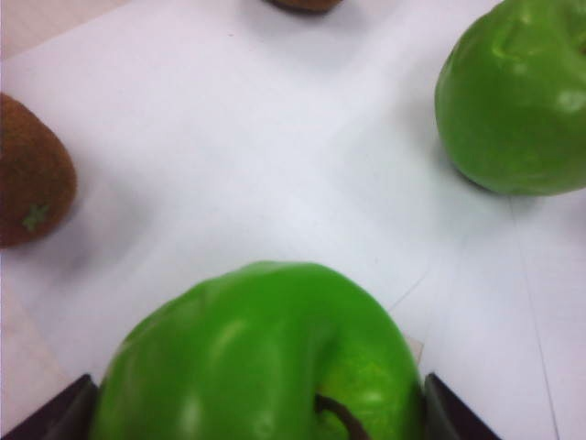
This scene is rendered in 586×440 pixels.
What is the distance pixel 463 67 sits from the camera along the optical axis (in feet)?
0.523

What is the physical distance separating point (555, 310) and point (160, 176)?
16.9 centimetres

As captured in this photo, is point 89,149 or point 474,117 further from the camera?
point 89,149

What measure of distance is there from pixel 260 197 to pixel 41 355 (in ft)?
0.317

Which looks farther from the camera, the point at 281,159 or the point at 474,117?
the point at 281,159

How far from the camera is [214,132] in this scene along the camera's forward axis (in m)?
0.188

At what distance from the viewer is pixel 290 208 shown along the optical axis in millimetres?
174

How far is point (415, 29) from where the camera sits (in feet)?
0.740

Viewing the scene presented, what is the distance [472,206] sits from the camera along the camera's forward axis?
0.182m

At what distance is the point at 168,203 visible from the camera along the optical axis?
0.171 m

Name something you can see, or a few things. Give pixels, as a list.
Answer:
- apple (261, 358)

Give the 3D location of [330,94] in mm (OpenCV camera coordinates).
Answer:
(15, -60, 202)

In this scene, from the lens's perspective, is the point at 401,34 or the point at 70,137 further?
the point at 401,34

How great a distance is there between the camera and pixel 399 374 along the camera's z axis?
95 mm

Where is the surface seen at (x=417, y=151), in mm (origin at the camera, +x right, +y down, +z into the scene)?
(55, -31, 192)

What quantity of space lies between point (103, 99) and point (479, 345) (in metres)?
0.189

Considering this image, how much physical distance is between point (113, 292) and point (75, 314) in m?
0.014

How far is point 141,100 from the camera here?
192mm
